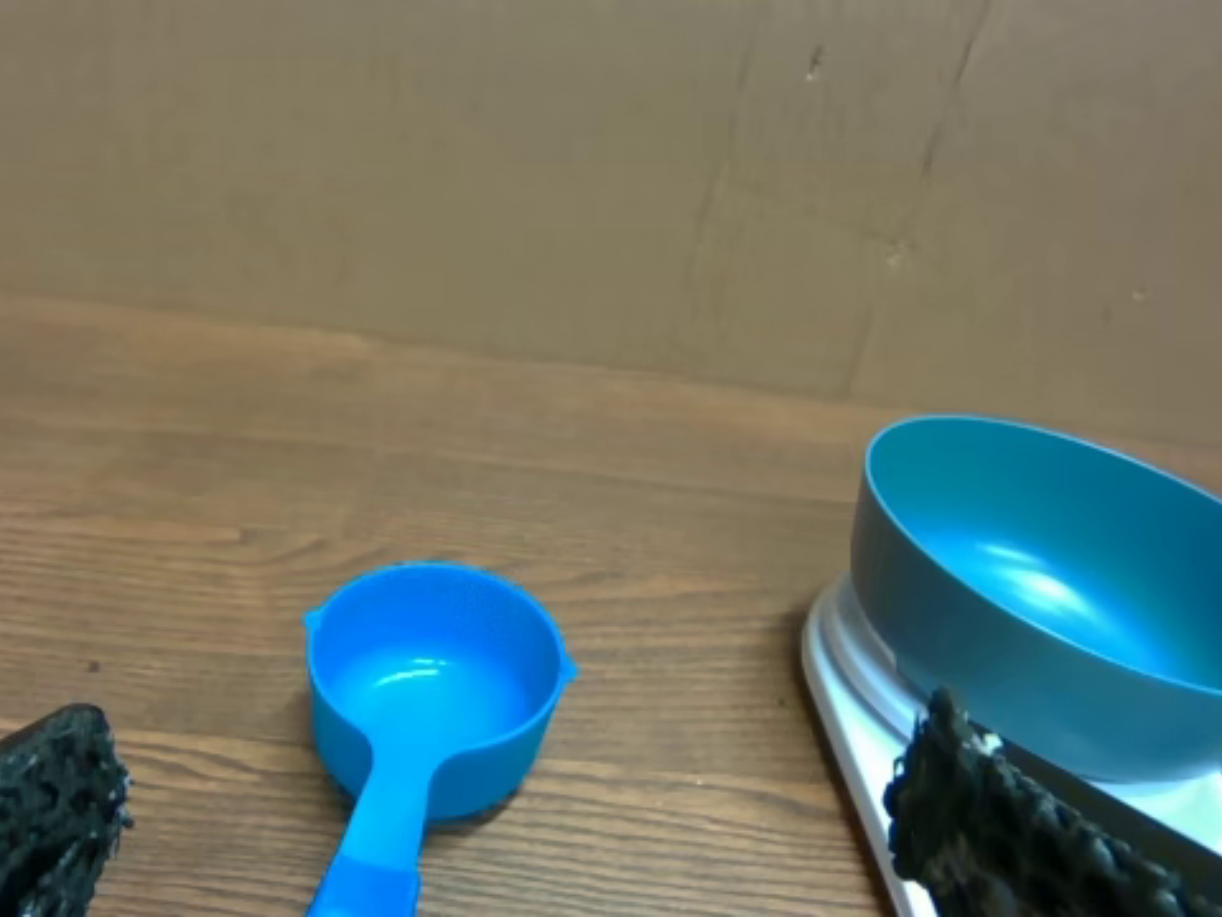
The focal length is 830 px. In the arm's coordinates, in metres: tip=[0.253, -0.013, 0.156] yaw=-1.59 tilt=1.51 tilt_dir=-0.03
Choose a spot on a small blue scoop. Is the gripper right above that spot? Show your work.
Small blue scoop: at (426, 701)
Where the gripper would land: below the image
Error right in the image ≈ -0.012 m
Error up in the image ≈ 0.157 m
Image right, in the arm's axes = (cos(yaw), sin(yaw)) = (cos(-1.59), sin(-1.59)) = (-0.019, -1.000)
Image up, in the arm's axes = (-sin(yaw), cos(yaw)) = (1.000, -0.019)
Move = error right * image right + error up * image up = -0.012 * (-0.019, -1.000) + 0.157 * (1.000, -0.019) = (0.157, 0.009) m
New position = tip + move = (0.253, -0.013) + (0.157, 0.009) = (0.410, -0.004) m
Length of the move = sqrt(0.157^2 + 0.009^2) = 0.157 m
Lined up (within 0.02 m)? 0.157 >= 0.02, so no
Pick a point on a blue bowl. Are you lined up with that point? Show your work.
Blue bowl: at (1101, 587)
Where the gripper would land: below the image
Error right in the image ≈ 0.274 m
Error up in the image ≈ 0.221 m
Image right, in the arm's axes = (cos(yaw), sin(yaw)) = (cos(-1.59), sin(-1.59)) = (-0.019, -1.000)
Image up, in the arm's axes = (-sin(yaw), cos(yaw)) = (1.000, -0.019)
Move = error right * image right + error up * image up = 0.274 * (-0.019, -1.000) + 0.221 * (1.000, -0.019) = (0.216, -0.278) m
New position = tip + move = (0.253, -0.013) + (0.216, -0.278) = (0.469, -0.291) m
Length of the move = sqrt(0.216^2 + (-0.278)^2) = 0.352 m
Lined up (within 0.02 m)? 0.352 >= 0.02, so no
